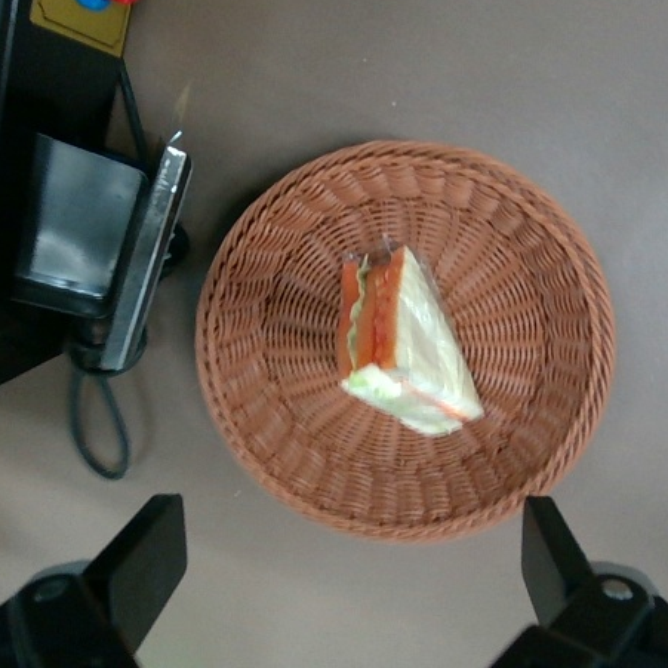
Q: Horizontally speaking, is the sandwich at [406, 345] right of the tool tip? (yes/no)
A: yes
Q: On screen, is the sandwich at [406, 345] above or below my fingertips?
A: In the photo, the sandwich at [406, 345] is above the fingertips.
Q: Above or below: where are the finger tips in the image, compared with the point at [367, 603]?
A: In the image, the finger tips are above the point at [367, 603].
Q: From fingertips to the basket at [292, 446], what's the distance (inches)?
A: Something like 11.8 inches.
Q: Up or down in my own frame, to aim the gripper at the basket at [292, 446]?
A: Go down.
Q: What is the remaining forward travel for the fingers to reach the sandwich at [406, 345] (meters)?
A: It's 0.176 meters.
